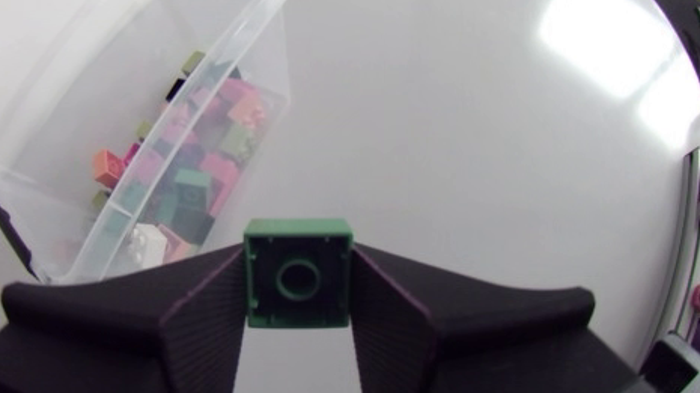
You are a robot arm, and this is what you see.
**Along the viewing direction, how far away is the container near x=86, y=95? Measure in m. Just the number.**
0.246

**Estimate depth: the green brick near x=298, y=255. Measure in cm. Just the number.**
9.8

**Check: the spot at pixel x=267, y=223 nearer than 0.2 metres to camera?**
yes

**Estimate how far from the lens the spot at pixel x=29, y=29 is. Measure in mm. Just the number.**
272

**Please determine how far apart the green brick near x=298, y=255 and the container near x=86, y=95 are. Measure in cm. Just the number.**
30.1

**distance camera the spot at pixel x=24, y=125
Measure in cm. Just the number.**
19.1

